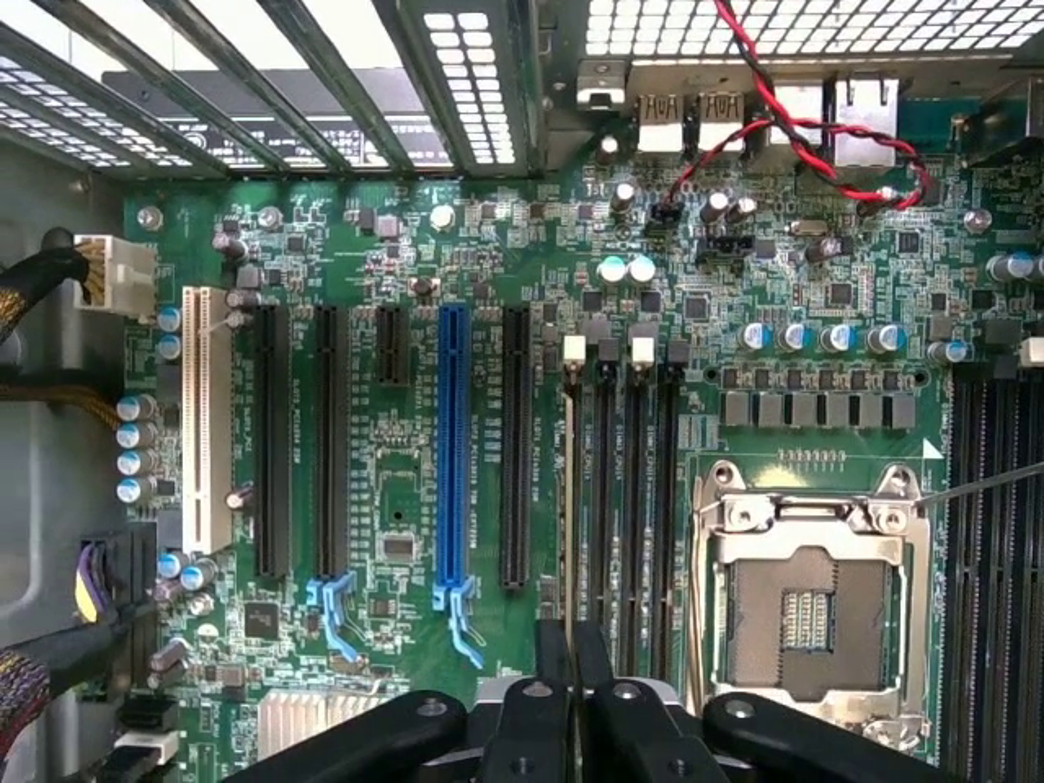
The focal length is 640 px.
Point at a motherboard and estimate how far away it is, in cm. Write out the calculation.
Pixel: (462, 411)
Edge pixels: (129, 477), (950, 453)
Apparent size = √((950 − 129)² + (477 − 453)²) = 821 px
Real size ≈ 27.4 cm
Depth = focal length × real size ÷ apparent size = 640 × 27.4 ÷ 821 = 21.4 cm
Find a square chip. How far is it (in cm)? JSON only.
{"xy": [258, 612], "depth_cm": 22.1}
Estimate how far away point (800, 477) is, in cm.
21.0
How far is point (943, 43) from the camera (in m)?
0.163
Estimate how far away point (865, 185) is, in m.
0.200
